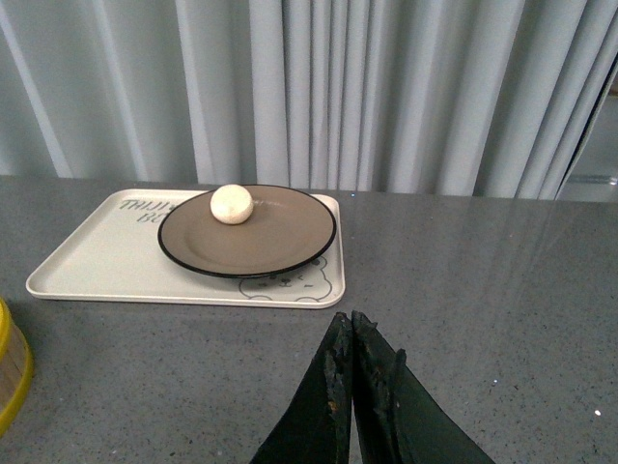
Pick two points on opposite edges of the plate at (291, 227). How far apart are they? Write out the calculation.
Actual size: about 22.4 cm
Edges: (158, 231), (335, 231)
Size in pixels = 335 - 158 = 177 px
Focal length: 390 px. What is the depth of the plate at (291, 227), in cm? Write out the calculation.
Depth = focal length * actual size / size in pixels = 390 * 22.4 / 177 = 49.4 cm
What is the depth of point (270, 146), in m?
0.653
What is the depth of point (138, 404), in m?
0.330
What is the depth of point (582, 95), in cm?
57.4
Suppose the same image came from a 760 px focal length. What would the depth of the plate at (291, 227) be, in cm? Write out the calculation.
Depth = focal length * actual size / size in pixels = 760 * 22.4 / 177 = 96.2 cm
